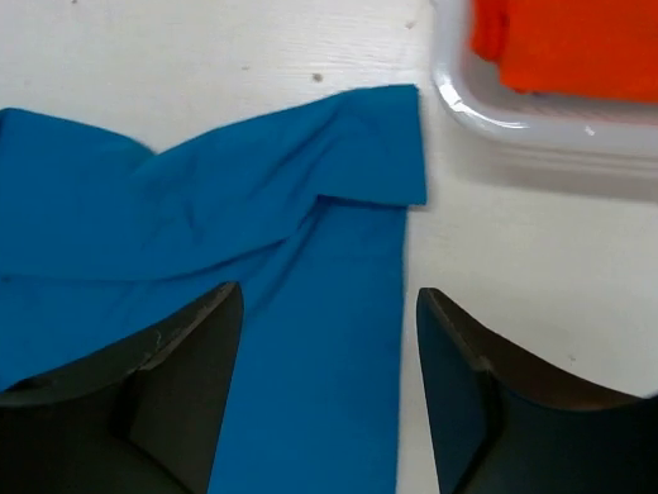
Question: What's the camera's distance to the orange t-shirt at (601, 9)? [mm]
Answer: about 241 mm

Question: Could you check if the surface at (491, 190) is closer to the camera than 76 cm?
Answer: yes

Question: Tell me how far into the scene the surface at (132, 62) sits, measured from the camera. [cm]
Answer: about 39.4 cm

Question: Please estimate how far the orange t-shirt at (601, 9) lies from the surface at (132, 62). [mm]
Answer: about 331 mm

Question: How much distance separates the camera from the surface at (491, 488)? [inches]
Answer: about 2.9 in

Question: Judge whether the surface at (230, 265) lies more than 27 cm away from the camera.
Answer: yes

